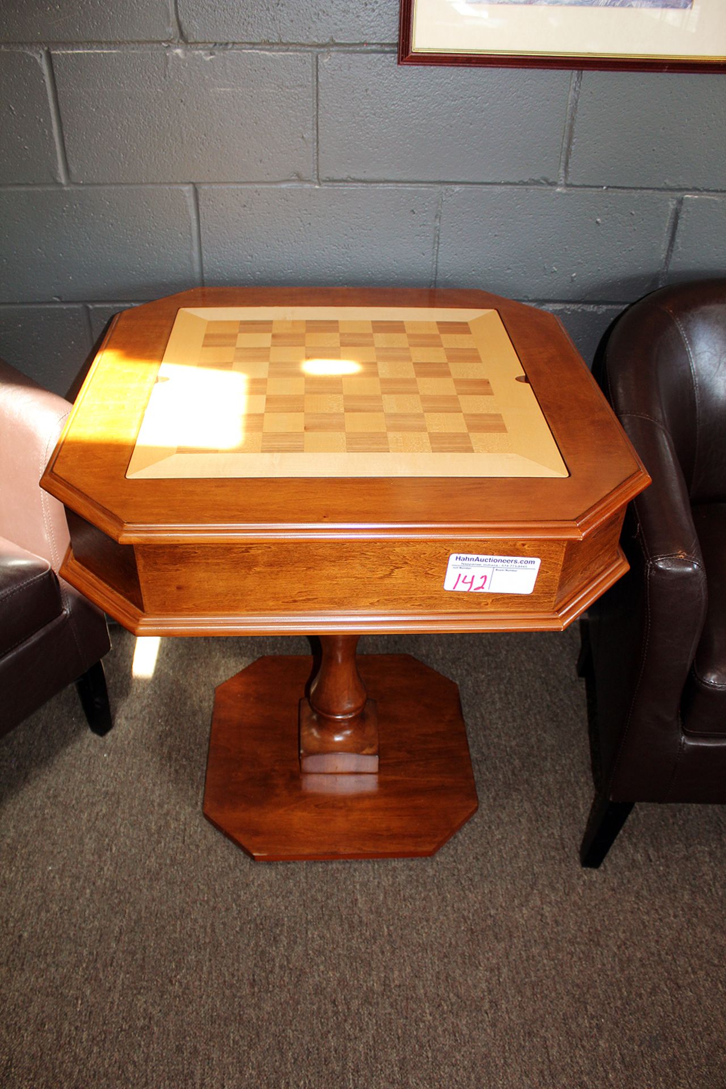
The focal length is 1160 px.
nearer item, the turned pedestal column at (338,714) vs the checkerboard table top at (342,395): checkerboard table top
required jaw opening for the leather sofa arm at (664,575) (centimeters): 9
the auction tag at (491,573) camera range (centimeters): 133
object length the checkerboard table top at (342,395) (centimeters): 50
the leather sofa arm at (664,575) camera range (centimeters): 143
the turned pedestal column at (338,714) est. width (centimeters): 12
